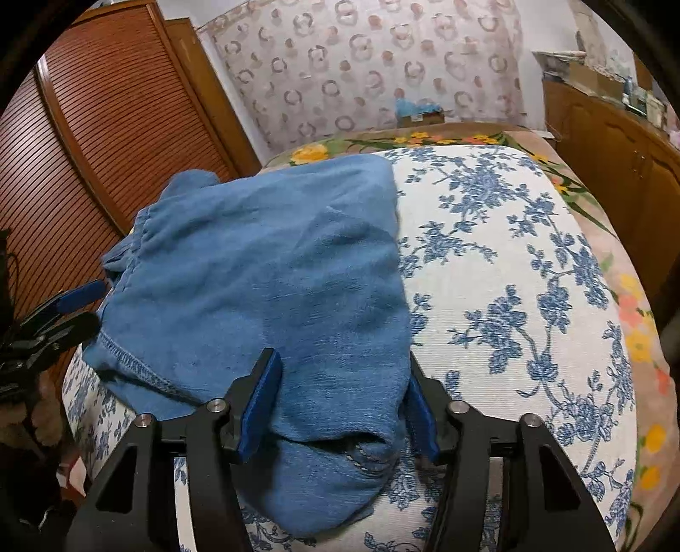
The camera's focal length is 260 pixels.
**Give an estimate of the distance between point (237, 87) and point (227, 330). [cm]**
around 241.3 cm

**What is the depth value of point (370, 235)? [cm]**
around 14.0 cm

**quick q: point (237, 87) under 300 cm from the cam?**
yes

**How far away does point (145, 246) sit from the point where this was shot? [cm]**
around 21.3 cm

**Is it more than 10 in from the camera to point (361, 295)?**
no

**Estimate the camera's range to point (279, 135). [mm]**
around 1930 mm

